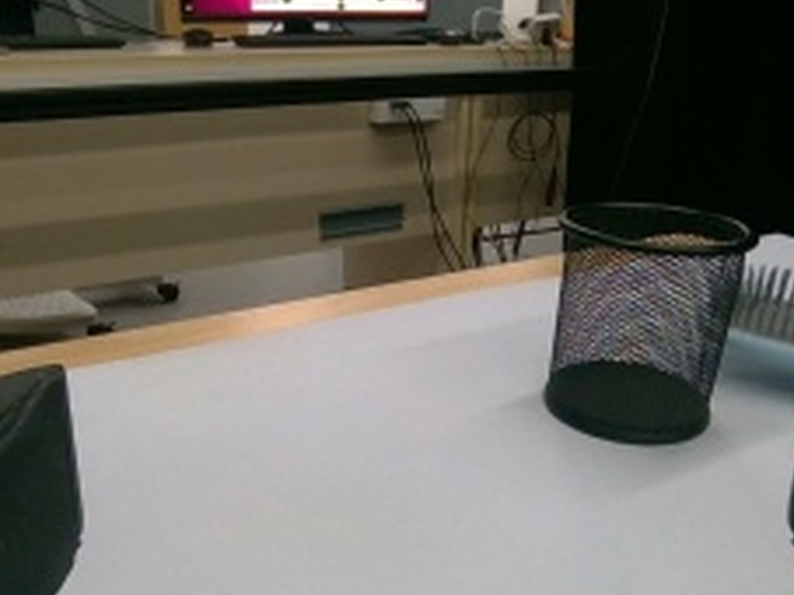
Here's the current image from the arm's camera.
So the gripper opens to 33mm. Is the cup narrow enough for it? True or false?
false
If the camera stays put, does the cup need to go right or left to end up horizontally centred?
left
